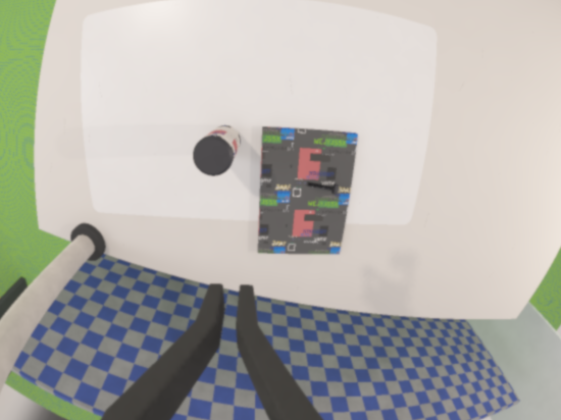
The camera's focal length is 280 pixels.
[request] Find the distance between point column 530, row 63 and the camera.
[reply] approximately 16.0 inches
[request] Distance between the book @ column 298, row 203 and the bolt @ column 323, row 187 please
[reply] approximately 2.2 inches
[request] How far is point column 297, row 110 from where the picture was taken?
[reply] approximately 17.4 inches
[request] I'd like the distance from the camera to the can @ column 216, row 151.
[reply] approximately 13.0 inches
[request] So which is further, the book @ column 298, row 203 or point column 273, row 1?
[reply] the book @ column 298, row 203
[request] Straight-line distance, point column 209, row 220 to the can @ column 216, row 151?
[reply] approximately 8.4 inches
